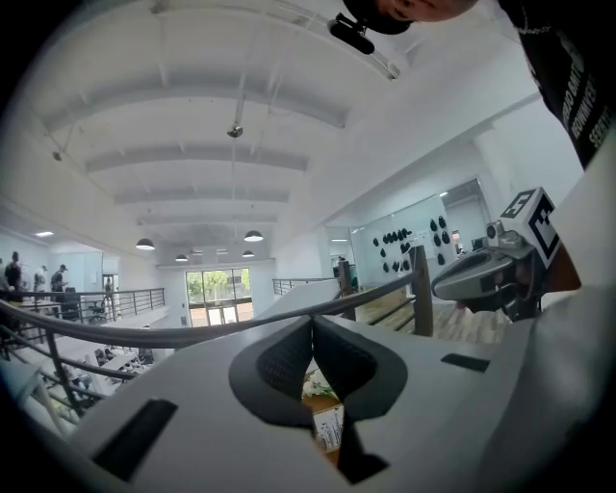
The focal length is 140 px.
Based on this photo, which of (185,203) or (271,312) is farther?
(185,203)

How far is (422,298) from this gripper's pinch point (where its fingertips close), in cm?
166.9

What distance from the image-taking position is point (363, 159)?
1913 mm

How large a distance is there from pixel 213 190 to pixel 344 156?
358.4cm

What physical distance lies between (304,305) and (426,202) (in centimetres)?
331.0

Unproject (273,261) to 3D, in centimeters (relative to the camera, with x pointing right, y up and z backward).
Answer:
(-161.1, -71.9, -641.1)

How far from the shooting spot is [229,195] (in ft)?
12.429

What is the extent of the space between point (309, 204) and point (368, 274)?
2.740 metres

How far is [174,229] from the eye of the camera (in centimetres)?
452.2

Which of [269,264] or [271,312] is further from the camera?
[269,264]

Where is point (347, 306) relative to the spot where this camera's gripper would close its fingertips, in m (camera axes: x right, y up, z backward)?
(0.210, -0.297, -0.671)

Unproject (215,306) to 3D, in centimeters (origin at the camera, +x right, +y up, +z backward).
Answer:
(-405.2, -263.1, -533.9)

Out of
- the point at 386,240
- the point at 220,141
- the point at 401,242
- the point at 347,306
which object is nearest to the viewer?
the point at 347,306

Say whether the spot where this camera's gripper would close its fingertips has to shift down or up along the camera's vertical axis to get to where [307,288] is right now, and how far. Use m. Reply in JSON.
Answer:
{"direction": "down", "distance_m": 0.644}

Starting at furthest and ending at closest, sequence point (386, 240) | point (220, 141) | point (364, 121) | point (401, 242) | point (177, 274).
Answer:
1. point (177, 274)
2. point (386, 240)
3. point (401, 242)
4. point (220, 141)
5. point (364, 121)

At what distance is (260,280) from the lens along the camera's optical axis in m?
6.068

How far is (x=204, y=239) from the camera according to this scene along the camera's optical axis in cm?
541.7

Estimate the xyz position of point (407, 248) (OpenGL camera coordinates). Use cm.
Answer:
(238.3, -8.4, -315.8)

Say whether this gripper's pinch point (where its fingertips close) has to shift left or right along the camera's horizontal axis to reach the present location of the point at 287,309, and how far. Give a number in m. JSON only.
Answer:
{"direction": "left", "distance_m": 0.339}

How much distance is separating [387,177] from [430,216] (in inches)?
76.85

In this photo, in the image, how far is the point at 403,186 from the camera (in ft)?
7.799

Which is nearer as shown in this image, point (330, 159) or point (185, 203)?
point (330, 159)

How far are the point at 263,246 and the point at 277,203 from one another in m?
2.370

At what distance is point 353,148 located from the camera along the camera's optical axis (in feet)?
6.689

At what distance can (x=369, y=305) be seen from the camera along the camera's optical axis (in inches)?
142.56

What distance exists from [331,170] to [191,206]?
170.76 inches

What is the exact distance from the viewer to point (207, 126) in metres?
1.776
